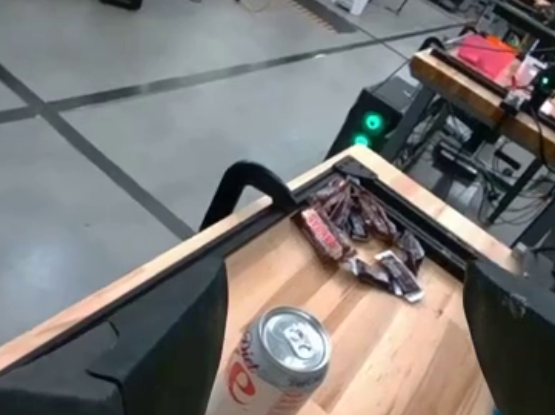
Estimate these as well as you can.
how far r the fingers from the can
[a] 1114 millimeters [b] 520 millimeters [c] 2389 millimeters [d] 243 millimeters
-> d
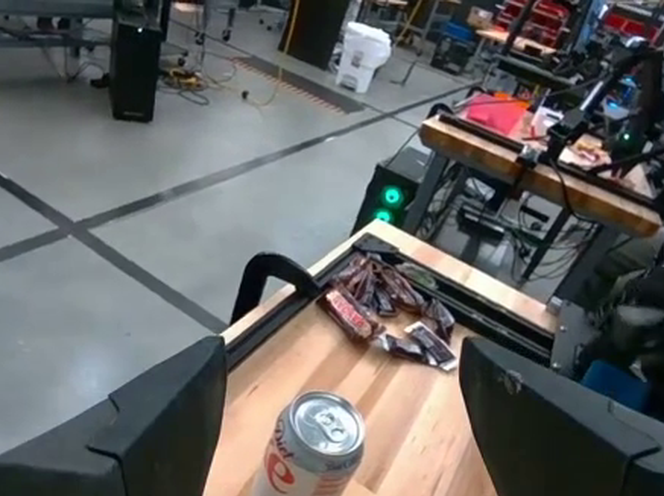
how far r the fingers from the can
[a] 341 millimeters [b] 233 millimeters
-> b
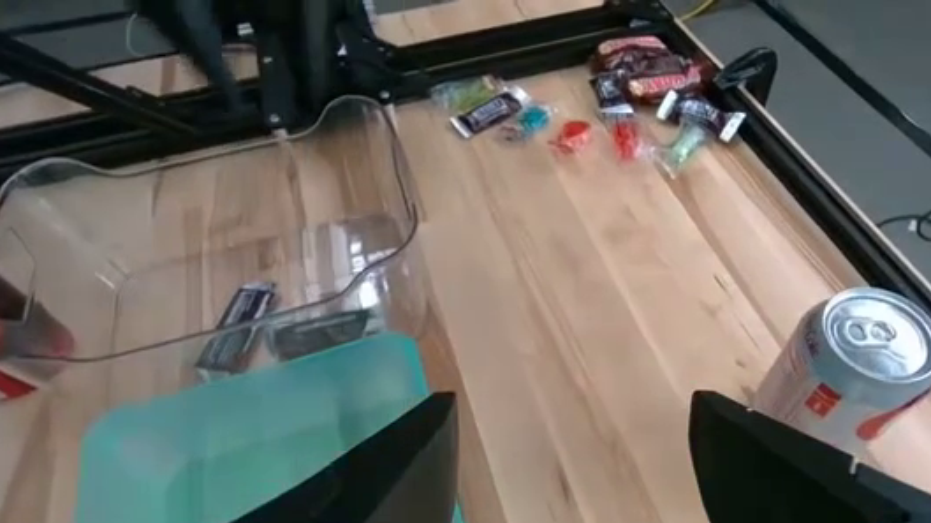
how far r the fingers from the can seen at column 856, row 367
[a] 207 millimeters [b] 335 millimeters [c] 540 millimeters
-> a
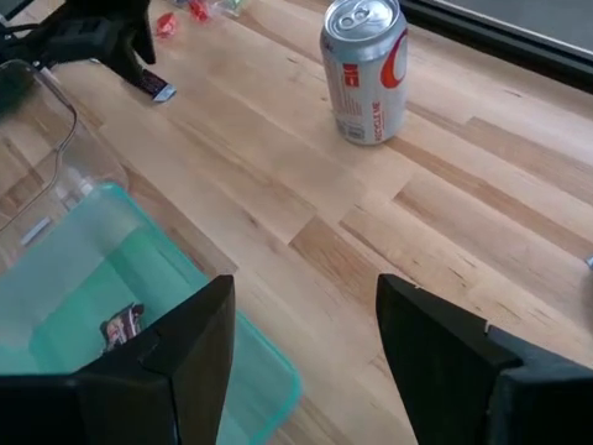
how far r the fingers from the can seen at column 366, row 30
[a] 239 millimeters [b] 525 millimeters
-> a
